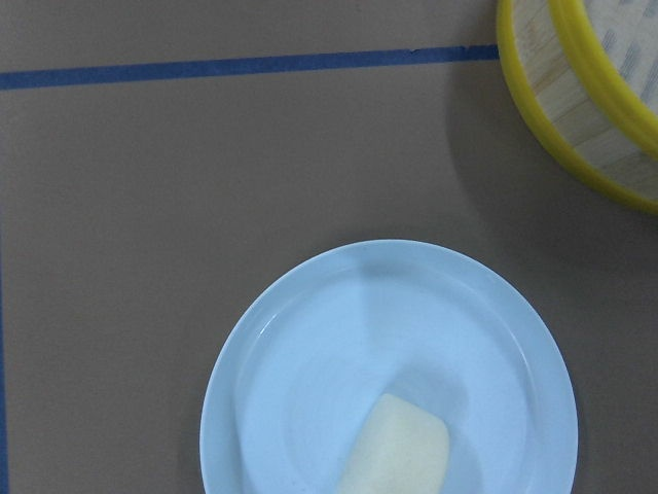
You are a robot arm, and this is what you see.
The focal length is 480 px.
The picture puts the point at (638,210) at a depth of 28.1 centimeters.
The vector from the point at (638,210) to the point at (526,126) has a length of 8.3 centimeters.
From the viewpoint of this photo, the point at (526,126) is 28.1 centimeters away.
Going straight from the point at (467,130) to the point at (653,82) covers 10.4 centimeters.
